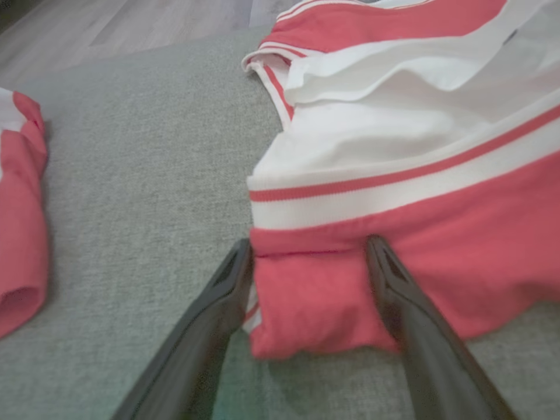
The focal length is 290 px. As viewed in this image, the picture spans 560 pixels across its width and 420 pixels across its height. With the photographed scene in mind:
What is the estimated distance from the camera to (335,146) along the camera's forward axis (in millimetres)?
102

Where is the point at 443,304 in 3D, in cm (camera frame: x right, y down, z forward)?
(4.8, 2.8, 7.8)

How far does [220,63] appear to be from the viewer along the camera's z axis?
0.20 metres

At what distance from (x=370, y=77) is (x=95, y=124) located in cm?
15.6

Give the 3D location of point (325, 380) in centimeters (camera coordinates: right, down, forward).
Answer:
(1.2, 4.6, 7.3)

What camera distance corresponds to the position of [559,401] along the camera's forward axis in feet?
0.19

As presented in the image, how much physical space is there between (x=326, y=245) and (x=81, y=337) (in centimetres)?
8.6

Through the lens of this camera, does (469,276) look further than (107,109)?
No

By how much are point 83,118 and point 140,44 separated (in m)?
1.28

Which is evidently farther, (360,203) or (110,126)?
(110,126)

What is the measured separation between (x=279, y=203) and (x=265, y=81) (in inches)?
3.69

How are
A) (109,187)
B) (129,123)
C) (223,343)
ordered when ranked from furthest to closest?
(129,123) > (109,187) > (223,343)

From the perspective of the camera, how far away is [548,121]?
8.3cm

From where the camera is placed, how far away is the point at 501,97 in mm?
94

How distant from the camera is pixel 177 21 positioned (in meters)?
1.30

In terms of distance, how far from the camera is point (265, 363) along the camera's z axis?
8.0 cm

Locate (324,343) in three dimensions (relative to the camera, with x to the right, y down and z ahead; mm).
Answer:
(12, 37, 76)

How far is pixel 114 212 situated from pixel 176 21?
1.48 metres

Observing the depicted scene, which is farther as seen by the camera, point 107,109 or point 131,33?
point 131,33

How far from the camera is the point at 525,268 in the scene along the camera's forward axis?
0.07m

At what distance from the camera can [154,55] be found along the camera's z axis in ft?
0.78

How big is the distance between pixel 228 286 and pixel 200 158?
0.07 meters

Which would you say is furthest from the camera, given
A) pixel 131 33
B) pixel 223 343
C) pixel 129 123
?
pixel 131 33
